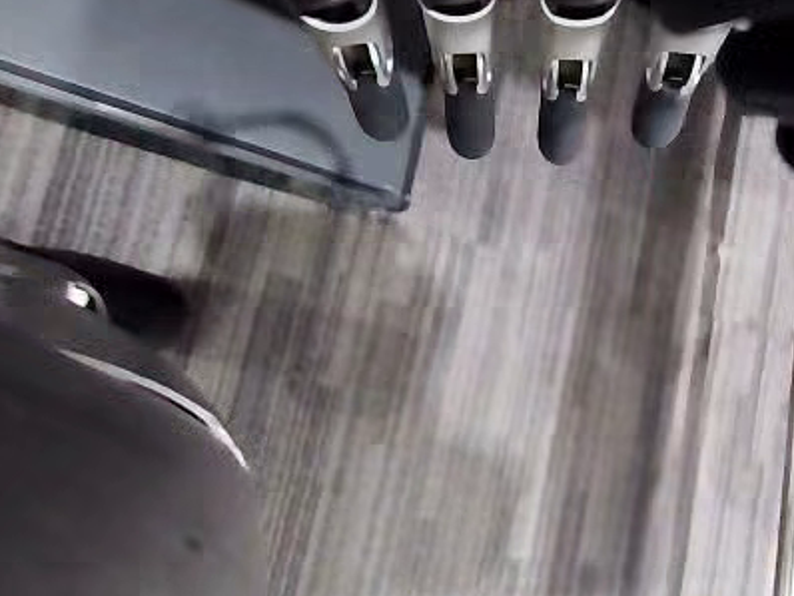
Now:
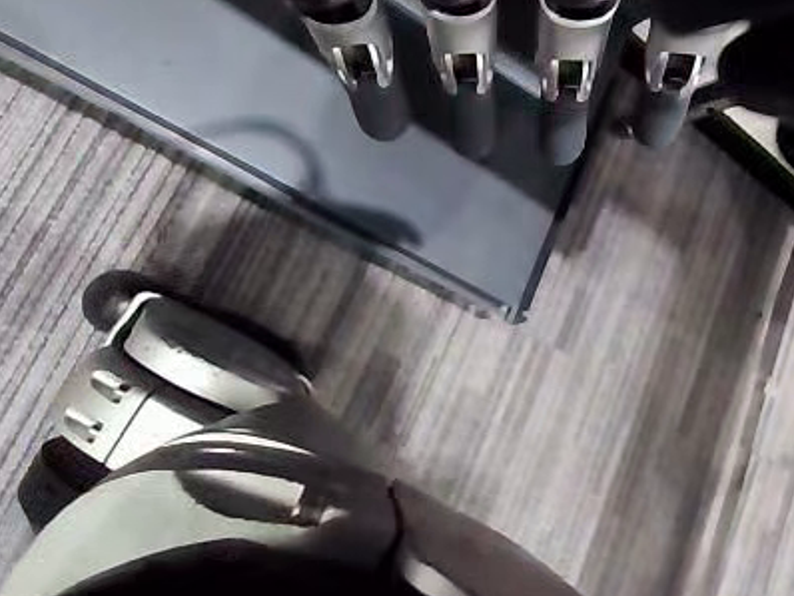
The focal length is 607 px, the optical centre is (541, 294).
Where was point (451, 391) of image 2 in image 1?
[369, 307]
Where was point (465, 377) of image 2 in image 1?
[382, 290]
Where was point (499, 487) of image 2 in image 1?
[442, 397]
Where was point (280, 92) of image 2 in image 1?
out of view
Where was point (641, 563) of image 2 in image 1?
[612, 448]
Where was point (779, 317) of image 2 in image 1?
[723, 176]
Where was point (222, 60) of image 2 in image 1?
out of view
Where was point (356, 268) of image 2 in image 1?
[225, 187]
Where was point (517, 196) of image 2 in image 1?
hidden
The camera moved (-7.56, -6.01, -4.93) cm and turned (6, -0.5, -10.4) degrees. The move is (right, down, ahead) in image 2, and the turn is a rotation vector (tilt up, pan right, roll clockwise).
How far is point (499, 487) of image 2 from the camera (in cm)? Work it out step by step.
Match in image 1: (442, 397)
Lens distortion: small
With the camera's turn undone = (442, 397) rotated by (-6, 0.5, 10.4) degrees = (422, 444)
Disparity in x = 422 − 499 = -77 px
Pixels from centre = 422 − 541 = -119 px
Depth = (focal length × move right − pixels from centre × move ahead) ÷ disparity = (607 × (-7.56) − (-119) × (-4.93)) ÷ (-77) = (-4588.92 − 586.67) ÷ (-77) = -5175.59 ÷ (-77) = 67.2 cm
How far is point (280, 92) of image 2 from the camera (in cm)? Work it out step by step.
Match in image 1: out of view, so can't triangulate
Estimated depth ≈ 44.2 cm
